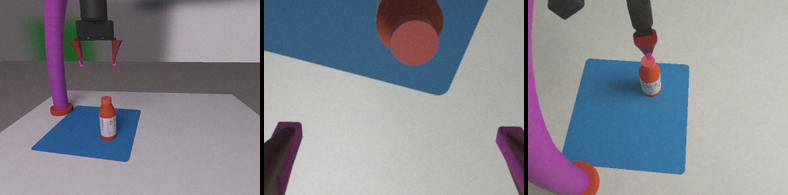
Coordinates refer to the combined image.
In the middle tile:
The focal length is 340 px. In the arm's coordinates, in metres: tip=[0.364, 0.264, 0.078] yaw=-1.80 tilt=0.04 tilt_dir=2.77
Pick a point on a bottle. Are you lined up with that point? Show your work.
Bottle: at (408, 16)
Spot straight below the gripper: (392, 43)
Gap right in the picture ≈ 0.010 m
Gap up in the picture ≈ 0.016 m
Picture right, in the arm's axes = (cos(yaw), sin(yaw)) = (cos(-1.80), sin(-1.80)) = (-0.227, -0.974)
Picture up, in the arm's axes = (-sin(yaw), cos(yaw)) = (0.974, -0.227)
Move = gap right × picture right + gap up × picture up = 0.010 × (-0.227, -0.974) + 0.016 × (0.974, -0.227) = (0.013, -0.013) m
New position = tip + move = (0.364, 0.264) + (0.013, -0.013) = (0.377, 0.251) m
Distance to move = √(0.013² + (-0.013)²) = 0.018 m
Lined up (within 0.02 m)? 0.018 < 0.02, so yes
